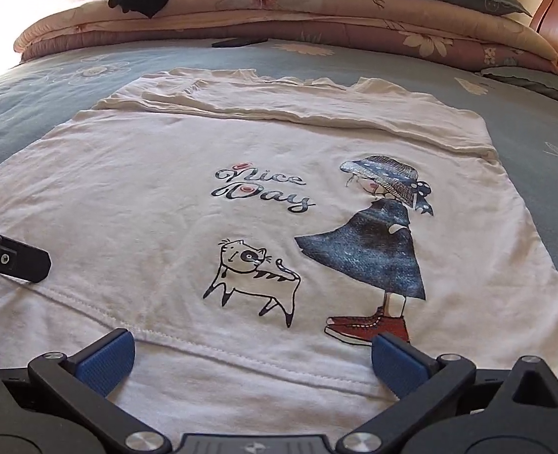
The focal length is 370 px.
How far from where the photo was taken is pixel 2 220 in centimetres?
21.2

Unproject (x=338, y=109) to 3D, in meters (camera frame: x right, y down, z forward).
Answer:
(0.068, -0.134, 0.401)

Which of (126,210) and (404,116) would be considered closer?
(126,210)

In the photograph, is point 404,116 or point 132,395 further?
point 404,116

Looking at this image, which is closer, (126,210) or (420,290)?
(420,290)

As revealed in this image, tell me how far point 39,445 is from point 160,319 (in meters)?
0.113

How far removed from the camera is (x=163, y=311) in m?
0.160

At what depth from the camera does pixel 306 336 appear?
0.155 m

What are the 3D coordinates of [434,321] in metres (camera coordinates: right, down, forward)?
(0.074, 0.043, 0.160)

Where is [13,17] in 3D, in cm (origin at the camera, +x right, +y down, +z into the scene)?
(-140.9, -118.7, 137.1)

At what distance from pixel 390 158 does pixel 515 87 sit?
78.8 cm

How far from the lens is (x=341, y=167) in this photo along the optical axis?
28.1cm

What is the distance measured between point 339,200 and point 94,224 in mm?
159

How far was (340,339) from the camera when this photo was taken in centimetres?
15.4

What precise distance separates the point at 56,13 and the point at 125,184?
50.19 inches

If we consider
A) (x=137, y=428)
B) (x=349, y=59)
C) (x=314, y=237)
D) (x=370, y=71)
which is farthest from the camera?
(x=349, y=59)

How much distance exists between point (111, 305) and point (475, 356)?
0.566 ft

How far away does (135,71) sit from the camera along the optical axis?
598 millimetres

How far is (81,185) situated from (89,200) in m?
0.024

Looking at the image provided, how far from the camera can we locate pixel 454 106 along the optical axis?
0.481 m

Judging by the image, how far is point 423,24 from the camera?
876mm

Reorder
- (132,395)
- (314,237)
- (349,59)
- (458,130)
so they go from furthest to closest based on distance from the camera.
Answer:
(349,59) → (458,130) → (314,237) → (132,395)

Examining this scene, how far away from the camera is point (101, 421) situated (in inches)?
2.22
